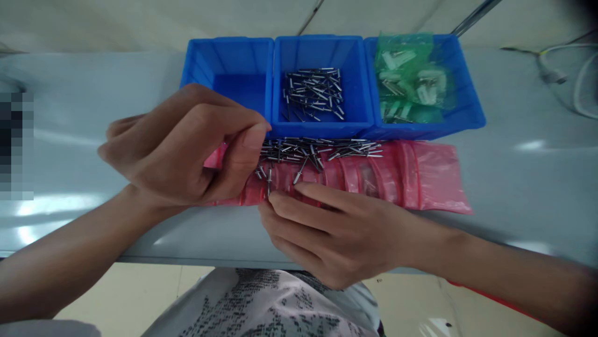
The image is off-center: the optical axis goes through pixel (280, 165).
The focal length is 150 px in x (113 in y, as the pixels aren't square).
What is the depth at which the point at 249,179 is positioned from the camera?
16.0cm

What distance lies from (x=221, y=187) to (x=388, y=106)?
0.651 feet

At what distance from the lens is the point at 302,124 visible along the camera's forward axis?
0.464 ft

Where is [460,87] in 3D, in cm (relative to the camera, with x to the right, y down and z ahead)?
(18.0, -10.4, 14.7)

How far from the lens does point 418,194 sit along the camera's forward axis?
0.153m

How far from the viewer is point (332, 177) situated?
0.535ft

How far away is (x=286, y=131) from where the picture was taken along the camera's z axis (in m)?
0.178

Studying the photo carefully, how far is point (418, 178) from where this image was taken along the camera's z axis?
0.157 metres

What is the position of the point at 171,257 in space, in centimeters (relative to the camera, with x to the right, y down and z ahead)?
(-12.4, 13.7, 16.9)

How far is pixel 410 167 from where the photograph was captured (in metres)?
0.159

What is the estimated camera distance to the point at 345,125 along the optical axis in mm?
139

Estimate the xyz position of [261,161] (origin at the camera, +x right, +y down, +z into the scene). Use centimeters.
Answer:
(-2.1, -0.9, 17.3)

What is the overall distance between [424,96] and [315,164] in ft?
0.440

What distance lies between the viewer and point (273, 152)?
0.175 m
